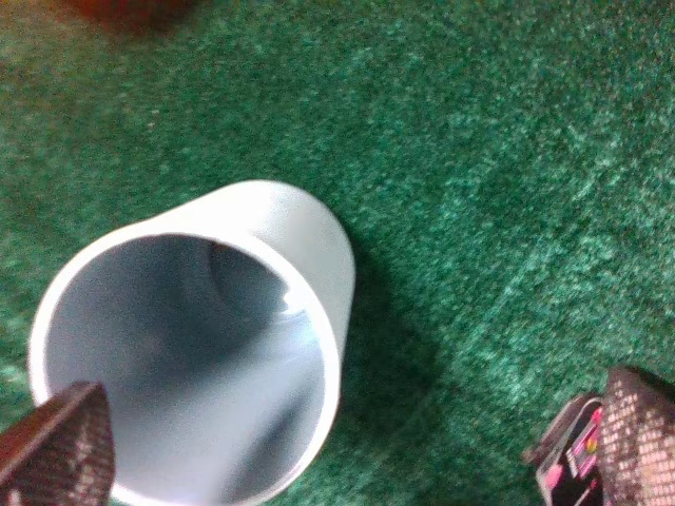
The range from the camera to the spot at x=563, y=236 is 0.237 m.
The distance of the spot at x=143, y=51 from the spot at x=247, y=253 is about 0.082 m.
Measured point to point, the spot at x=98, y=60 and the spot at x=521, y=18 are 0.150 m apart.
A string stretched from the spot at x=421, y=455 to the spot at x=310, y=342 would measure 0.069 m.
